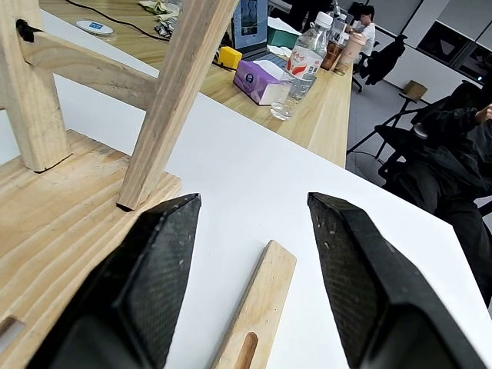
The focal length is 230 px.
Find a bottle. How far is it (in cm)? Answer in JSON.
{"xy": [310, 49], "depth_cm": 48.0}
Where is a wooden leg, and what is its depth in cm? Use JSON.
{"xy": [204, 21], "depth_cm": 13.4}
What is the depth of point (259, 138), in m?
0.46
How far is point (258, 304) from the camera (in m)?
0.20
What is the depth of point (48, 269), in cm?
16.3
